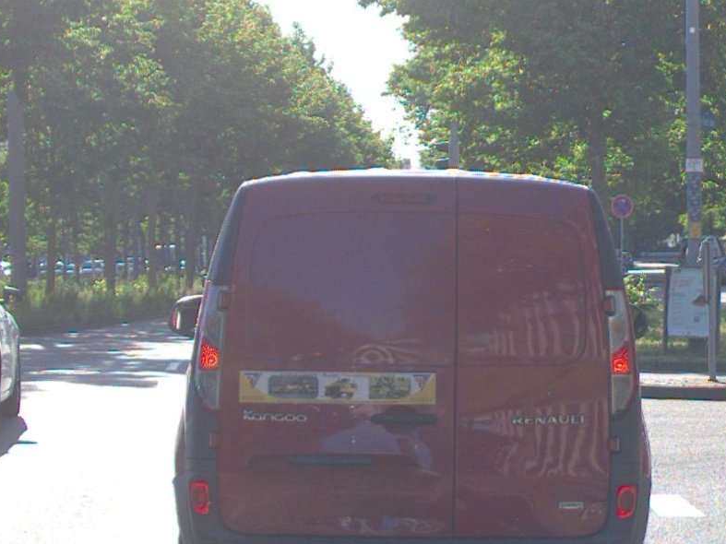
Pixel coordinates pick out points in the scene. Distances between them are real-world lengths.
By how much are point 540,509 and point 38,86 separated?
47.2m

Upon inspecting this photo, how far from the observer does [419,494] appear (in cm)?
1101

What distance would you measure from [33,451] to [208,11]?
53129 mm

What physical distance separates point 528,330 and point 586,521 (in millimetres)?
693

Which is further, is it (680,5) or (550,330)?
(680,5)

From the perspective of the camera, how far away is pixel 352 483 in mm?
11041

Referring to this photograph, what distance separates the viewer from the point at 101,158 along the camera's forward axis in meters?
64.3

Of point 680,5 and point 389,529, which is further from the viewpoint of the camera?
point 680,5

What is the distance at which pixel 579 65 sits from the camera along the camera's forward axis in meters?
51.6

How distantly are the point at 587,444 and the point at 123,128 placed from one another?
5296 centimetres

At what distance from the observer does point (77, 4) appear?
54778 millimetres

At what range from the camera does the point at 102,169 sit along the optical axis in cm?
6411

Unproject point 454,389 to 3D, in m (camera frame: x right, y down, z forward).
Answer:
(0.32, 0.41, 10.99)

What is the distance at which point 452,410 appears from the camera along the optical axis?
434 inches

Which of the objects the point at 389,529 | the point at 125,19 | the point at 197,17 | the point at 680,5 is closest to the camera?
the point at 389,529

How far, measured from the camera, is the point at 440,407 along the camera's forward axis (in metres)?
11.0

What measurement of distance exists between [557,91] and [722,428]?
32499mm

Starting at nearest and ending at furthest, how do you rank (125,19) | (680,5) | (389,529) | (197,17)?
(389,529)
(680,5)
(125,19)
(197,17)

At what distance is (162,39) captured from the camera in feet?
213

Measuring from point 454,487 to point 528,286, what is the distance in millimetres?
743

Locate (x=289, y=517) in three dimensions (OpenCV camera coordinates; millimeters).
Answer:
(-255, 846, 11009)

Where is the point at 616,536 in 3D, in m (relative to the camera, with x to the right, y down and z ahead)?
(0.89, 0.92, 11.02)
